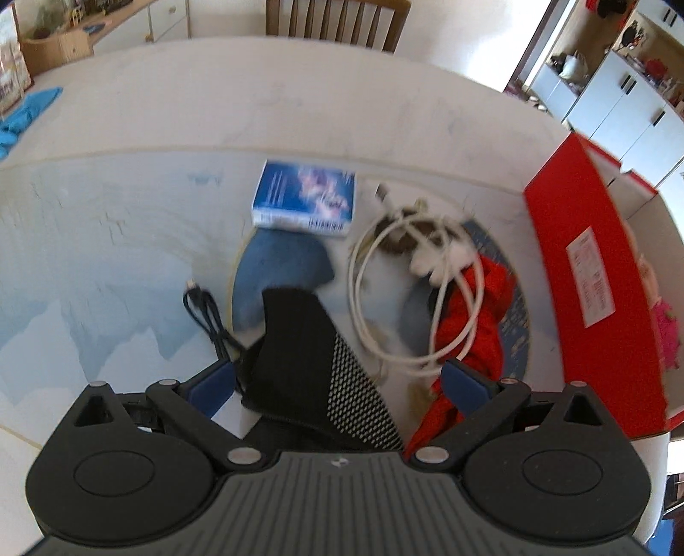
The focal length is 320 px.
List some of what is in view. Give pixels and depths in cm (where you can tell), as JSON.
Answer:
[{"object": "blue cloth", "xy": [25, 115]}, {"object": "black mesh pouch", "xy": [308, 355]}, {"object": "red cloth", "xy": [489, 344], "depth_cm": 17.9}, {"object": "red shoebox", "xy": [594, 282], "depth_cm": 20.5}, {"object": "white cable coil", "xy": [384, 299]}, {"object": "black cable", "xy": [205, 308]}]

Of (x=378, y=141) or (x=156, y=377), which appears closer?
(x=156, y=377)

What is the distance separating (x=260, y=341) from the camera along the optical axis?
0.20m

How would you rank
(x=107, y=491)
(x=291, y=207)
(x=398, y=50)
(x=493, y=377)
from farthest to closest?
(x=398, y=50) → (x=291, y=207) → (x=493, y=377) → (x=107, y=491)

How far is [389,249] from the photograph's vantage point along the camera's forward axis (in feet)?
0.80

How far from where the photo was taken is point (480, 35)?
2.799ft

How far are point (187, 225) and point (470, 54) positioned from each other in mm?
1283

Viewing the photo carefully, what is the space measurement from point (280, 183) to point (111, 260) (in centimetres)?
15.3

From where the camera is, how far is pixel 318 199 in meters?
0.23

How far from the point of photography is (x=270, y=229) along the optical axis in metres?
0.24

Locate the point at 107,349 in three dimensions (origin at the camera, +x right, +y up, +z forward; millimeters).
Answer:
(-167, -47, 182)

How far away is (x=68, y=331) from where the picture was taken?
0.18 meters

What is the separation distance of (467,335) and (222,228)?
0.19 metres

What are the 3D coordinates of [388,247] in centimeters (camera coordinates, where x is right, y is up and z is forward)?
(3.8, 2.9, 24.2)

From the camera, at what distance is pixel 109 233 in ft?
0.72

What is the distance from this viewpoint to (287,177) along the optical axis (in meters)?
0.23

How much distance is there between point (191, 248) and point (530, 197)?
1.153ft

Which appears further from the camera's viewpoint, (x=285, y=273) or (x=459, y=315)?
(x=285, y=273)
